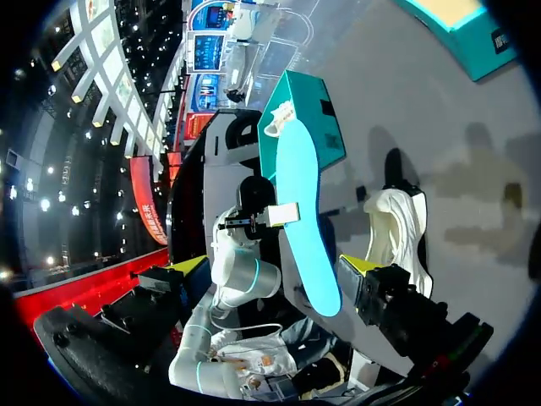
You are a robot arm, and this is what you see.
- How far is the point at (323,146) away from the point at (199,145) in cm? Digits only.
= 263.0
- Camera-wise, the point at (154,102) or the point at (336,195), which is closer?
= point at (336,195)
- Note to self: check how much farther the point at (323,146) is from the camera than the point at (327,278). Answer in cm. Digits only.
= 26.3
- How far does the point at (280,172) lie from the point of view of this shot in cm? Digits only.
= 25.4
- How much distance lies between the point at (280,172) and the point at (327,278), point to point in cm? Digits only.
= 15.4
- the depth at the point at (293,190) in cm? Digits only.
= 22.3
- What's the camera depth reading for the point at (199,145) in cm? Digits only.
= 261.2
